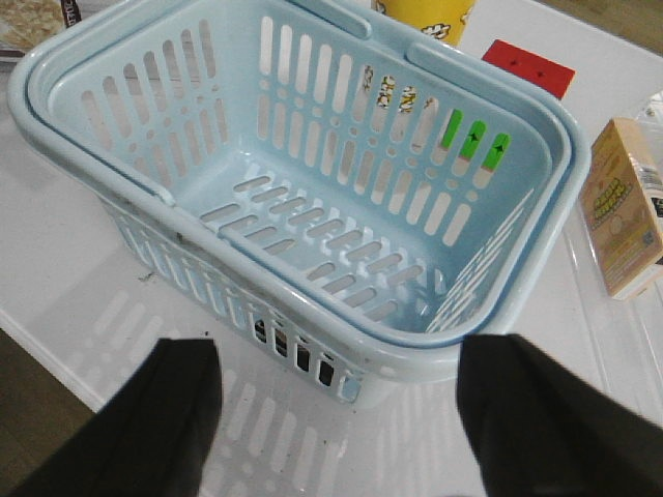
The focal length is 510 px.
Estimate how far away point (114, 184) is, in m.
0.264
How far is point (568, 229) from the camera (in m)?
0.517
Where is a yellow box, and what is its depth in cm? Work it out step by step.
Pixel: (623, 191)
Opposite edges: (621, 118), (621, 298)
Size in pixels = 298 - 118 = 180 px
Actual size ≈ 17.1 cm
Depth = focal length × actual size / size in pixels = 510 × 17.1 / 180 = 48.5 cm
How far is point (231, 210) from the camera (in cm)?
48.1
